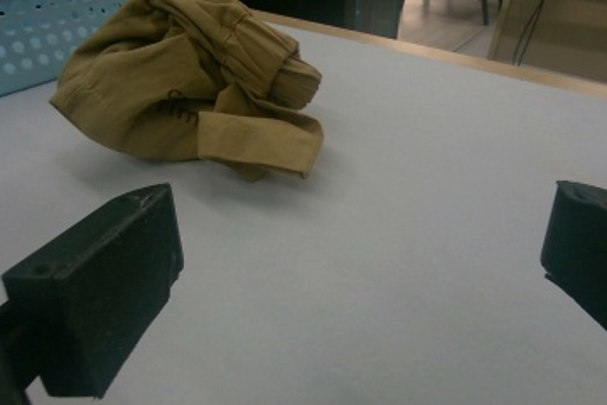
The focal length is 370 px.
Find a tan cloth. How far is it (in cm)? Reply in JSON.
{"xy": [188, 81], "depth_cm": 23.0}
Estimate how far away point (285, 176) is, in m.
0.26
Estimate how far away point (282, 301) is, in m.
0.18
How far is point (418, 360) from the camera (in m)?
0.16
